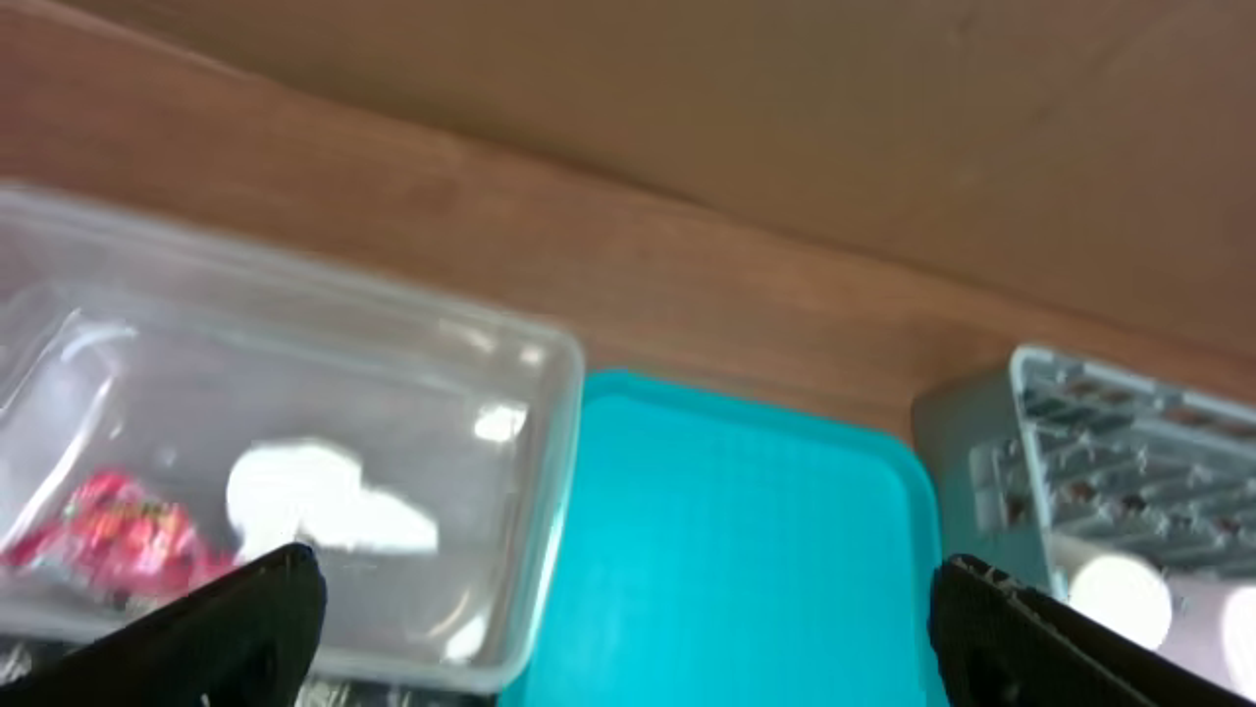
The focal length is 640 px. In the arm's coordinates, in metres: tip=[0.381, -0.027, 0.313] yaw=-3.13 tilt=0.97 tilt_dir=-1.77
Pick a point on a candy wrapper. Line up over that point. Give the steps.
Candy wrapper: pixel (124, 548)
Going straight down, the gripper lands at: (463, 658)
Error right in the image ≈ -0.173 m
Error up in the image ≈ 0.045 m
Image right, in the arm's axes = (cos(yaw), sin(yaw)) = (cos(-3.13), sin(-3.13)) = (-1.000, -0.012)
Image up, in the arm's axes = (-sin(yaw), cos(yaw)) = (0.012, -1.000)
Move = error right · image right + error up · image up = -0.173 · (-1.000, -0.012) + 0.045 · (0.012, -1.000) = (0.174, -0.043) m
Goal = tip + move = (0.381, -0.027) + (0.174, -0.043) = (0.555, -0.070) m
Distance to move = √(0.174² + (-0.043)²) = 0.179 m
Already lined up (within 0.02 m)? 0.179 ≥ 0.02, so no
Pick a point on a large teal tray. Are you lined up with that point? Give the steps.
Large teal tray: pixel (748, 556)
Going straight down, the gripper lands at: (463, 658)
Error right in the image ≈ 0.188 m
Error up in the image ≈ 0.069 m
Image right, in the arm's axes = (cos(yaw), sin(yaw)) = (cos(-3.13), sin(-3.13)) = (-1.000, -0.012)
Image up, in the arm's axes = (-sin(yaw), cos(yaw)) = (0.012, -1.000)
Move = error right · image right + error up · image up = 0.188 · (-1.000, -0.012) + 0.069 · (0.012, -1.000) = (-0.187, -0.071) m
Goal = tip + move = (0.381, -0.027) + (-0.187, -0.071) = (0.194, -0.098) m
Distance to move = √((-0.187)² + (-0.071)²) = 0.200 m
Lined up (within 0.02 m)? 0.200 ≥ 0.02, so no
